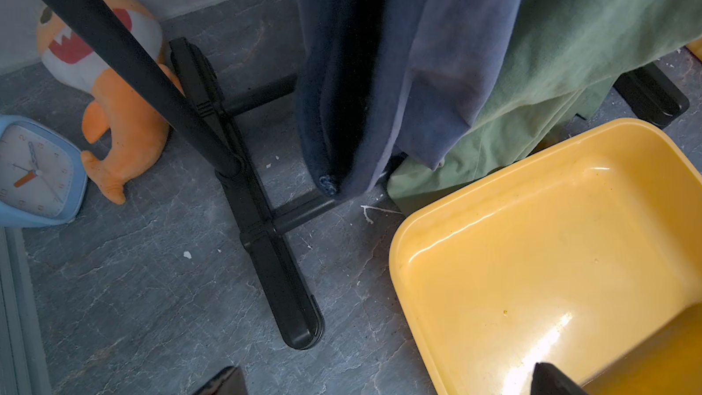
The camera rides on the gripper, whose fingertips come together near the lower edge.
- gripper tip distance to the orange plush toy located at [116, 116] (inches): 15.8
